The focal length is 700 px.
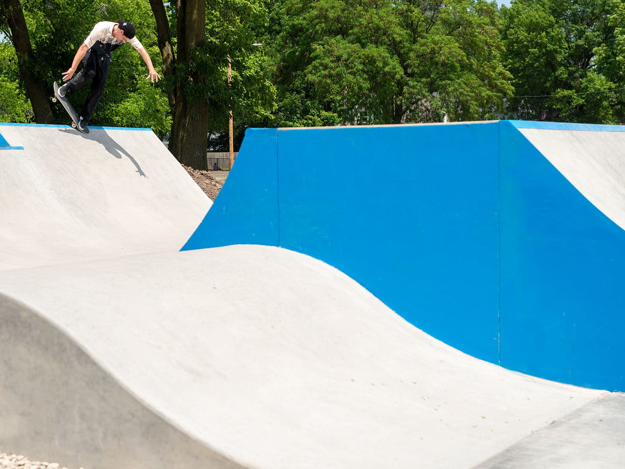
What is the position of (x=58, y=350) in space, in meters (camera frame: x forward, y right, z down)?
(4.25, -1.54, 0.70)

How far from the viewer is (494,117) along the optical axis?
4866 centimetres

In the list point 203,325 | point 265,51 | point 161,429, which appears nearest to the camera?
point 161,429

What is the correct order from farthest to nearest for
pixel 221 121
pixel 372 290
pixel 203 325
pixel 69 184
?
pixel 221 121 > pixel 69 184 > pixel 372 290 > pixel 203 325

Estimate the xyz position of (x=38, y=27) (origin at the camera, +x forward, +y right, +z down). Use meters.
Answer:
(41.68, -16.31, -12.27)

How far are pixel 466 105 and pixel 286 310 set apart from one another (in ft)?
115

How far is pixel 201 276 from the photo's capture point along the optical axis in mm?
5845

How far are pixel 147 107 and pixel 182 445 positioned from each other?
157ft

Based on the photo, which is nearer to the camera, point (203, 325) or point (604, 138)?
point (203, 325)

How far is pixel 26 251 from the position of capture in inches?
359

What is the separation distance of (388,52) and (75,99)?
62.0ft

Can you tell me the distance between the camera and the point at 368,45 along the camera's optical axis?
38916 millimetres

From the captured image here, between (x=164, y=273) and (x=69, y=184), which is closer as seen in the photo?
(x=164, y=273)

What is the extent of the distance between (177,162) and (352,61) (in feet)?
82.6

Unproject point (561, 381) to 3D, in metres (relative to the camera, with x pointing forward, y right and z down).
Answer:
(5.44, 1.92, 1.13)

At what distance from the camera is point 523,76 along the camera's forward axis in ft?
195

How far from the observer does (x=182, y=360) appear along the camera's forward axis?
181 inches

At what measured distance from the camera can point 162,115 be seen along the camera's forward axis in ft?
169

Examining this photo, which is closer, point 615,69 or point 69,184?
point 69,184

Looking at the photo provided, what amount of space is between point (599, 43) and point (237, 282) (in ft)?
196

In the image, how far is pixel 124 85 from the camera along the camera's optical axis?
157ft

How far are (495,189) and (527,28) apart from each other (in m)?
57.8

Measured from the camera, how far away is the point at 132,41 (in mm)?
10180
